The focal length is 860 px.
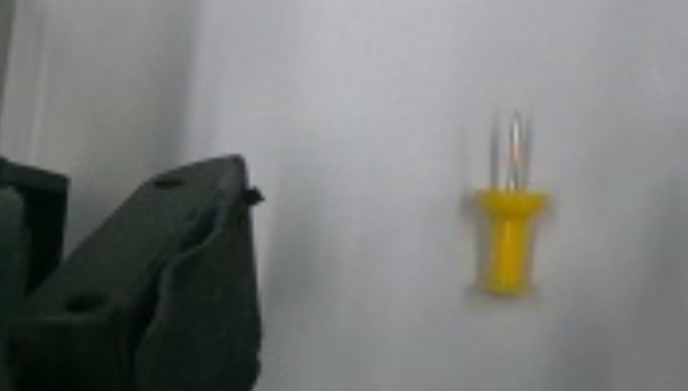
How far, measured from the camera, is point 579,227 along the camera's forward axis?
11.2cm

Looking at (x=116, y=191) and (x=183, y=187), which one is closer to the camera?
(x=183, y=187)

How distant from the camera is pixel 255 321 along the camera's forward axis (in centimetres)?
9.1

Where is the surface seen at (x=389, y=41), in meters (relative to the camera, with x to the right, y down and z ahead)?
(0.006, -0.020, 0.114)

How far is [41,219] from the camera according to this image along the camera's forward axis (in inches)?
3.89

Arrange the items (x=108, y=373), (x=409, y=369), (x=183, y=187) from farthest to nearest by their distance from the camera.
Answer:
(x=409, y=369) → (x=183, y=187) → (x=108, y=373)

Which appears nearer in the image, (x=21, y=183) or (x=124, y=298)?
(x=124, y=298)

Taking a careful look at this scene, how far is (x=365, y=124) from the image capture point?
0.114m

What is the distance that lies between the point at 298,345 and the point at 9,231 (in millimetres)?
39

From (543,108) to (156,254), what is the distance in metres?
0.060

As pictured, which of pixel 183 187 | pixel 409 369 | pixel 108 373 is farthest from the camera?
pixel 409 369

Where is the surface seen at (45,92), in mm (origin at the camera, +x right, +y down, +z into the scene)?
(-37, -13, 115)

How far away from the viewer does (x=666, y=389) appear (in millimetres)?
110

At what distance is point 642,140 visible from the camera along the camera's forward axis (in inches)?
4.43

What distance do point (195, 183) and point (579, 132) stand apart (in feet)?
0.173

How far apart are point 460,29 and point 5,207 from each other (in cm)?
6.0

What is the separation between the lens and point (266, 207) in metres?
0.113

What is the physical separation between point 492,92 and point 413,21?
0.014 metres

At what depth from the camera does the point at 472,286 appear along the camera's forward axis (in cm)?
11.2

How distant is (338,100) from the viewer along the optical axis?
0.114 m

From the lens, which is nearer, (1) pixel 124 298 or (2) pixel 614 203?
(1) pixel 124 298

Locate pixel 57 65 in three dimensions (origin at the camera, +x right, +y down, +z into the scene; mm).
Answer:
(-36, -16, 115)
